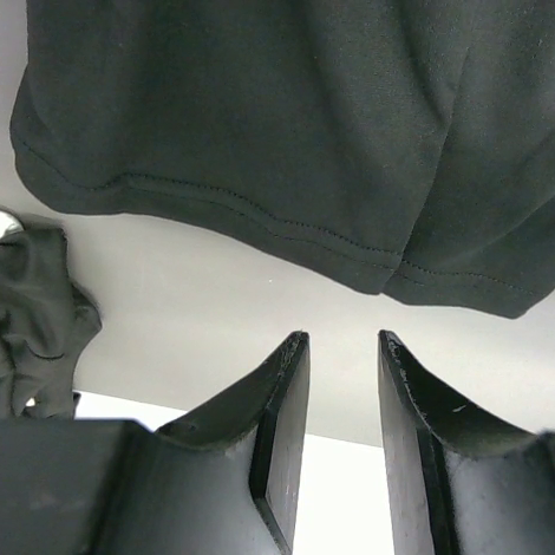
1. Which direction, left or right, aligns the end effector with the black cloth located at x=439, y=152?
right
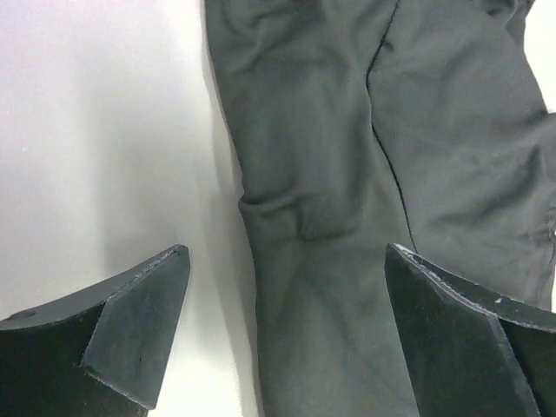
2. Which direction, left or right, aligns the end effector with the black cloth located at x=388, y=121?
right
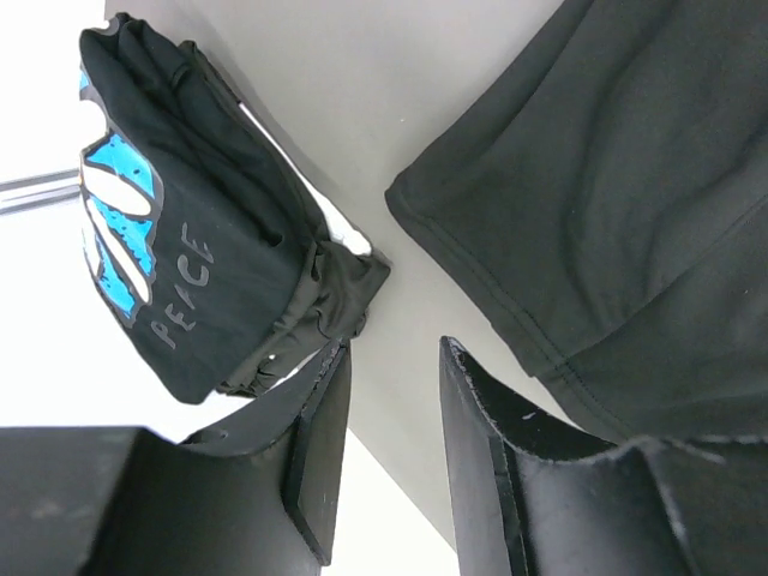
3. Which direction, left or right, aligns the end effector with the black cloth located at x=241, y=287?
left
